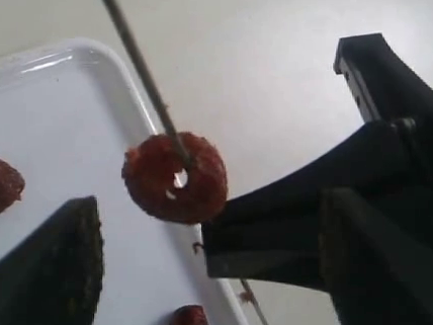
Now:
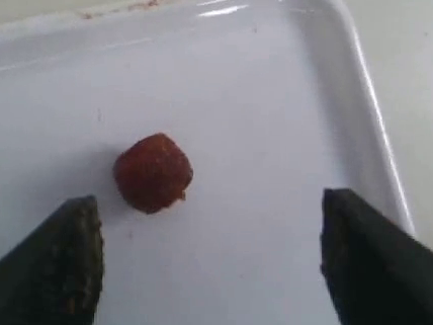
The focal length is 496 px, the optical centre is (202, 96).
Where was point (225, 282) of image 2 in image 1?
hidden
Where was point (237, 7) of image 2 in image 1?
[41, 66]
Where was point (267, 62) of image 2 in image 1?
[70, 100]
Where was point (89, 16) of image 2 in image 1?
out of view
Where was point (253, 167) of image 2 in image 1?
[70, 173]
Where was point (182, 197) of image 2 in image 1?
[19, 199]
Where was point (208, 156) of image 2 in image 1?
[35, 171]
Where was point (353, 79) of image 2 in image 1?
[131, 103]
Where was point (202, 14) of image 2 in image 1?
[16, 74]
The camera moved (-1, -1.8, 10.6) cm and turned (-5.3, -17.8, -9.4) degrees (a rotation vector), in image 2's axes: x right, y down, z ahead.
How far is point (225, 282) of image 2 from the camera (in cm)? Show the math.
Same point in image 1: hidden, so can't triangulate
Depth by eye ≈ 19.6 cm
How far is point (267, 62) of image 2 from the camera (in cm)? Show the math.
Same point in image 1: (70, 100)
Lens distortion: small
Without the rotation = (70, 100) rotated by (5.3, 17.8, 9.4) degrees = (231, 46)
Parallax in x = 231 - 267 = -36 px
Pixels from centre = 231 - 202 = 29 px
Depth = (focal length · move right - pixels from centre · move ahead) / parallax = (496 · (-1) - 29 · 10.6) / (-36) = (-496 - 307.4) / (-36) = -803.4 / (-36) = 22.3 cm
